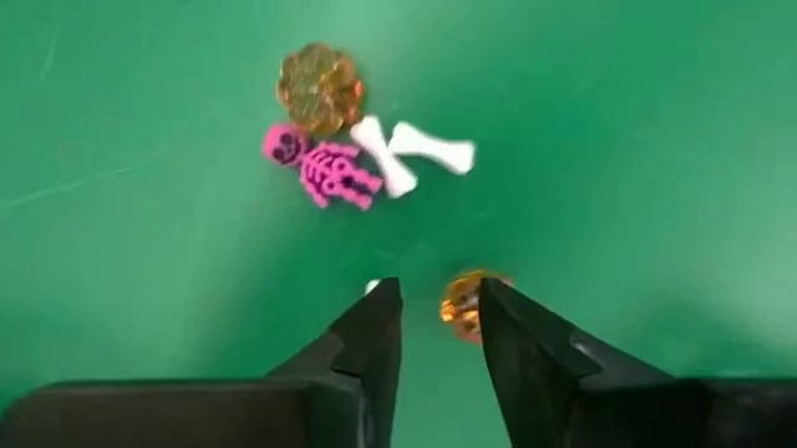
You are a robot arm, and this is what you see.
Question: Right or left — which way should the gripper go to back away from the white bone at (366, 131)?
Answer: right

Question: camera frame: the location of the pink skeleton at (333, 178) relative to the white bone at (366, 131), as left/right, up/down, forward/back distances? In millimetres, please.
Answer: left 9 millimetres, then down 13 millimetres, then back 0 millimetres

